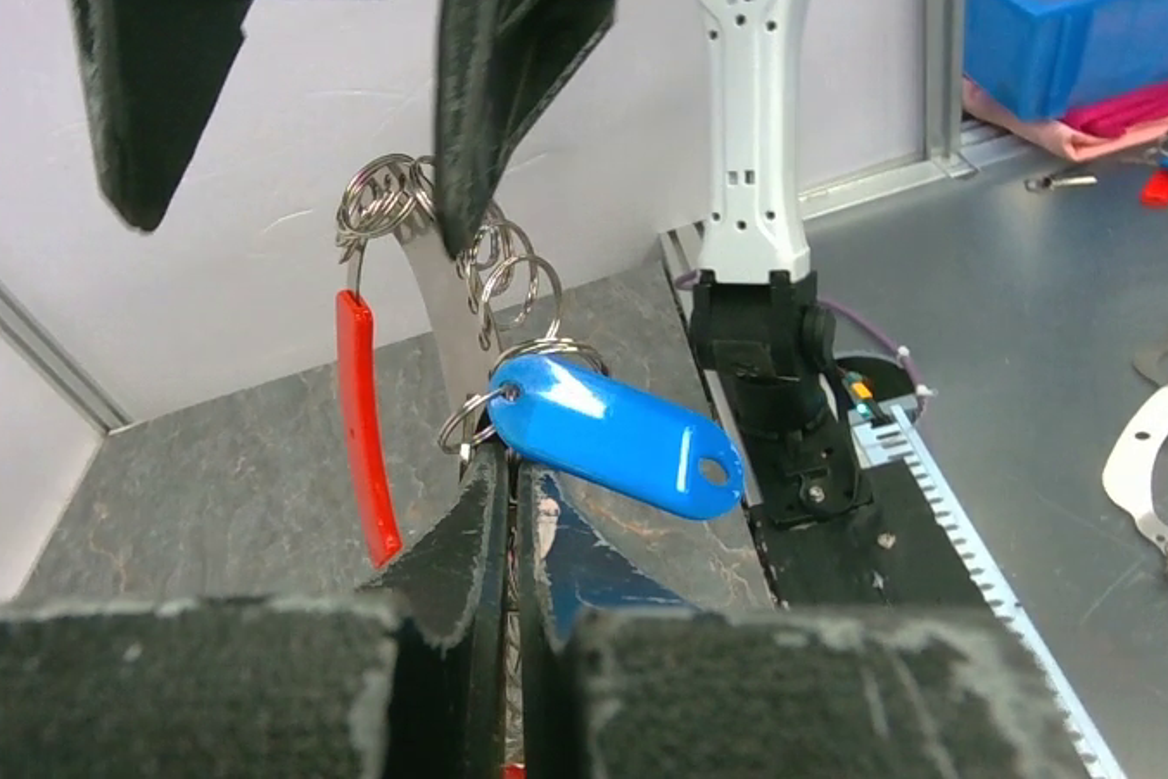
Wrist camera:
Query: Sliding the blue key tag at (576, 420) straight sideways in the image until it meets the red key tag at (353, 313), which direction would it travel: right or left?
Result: Left
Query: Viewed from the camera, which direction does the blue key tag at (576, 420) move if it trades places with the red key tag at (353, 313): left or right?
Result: Left
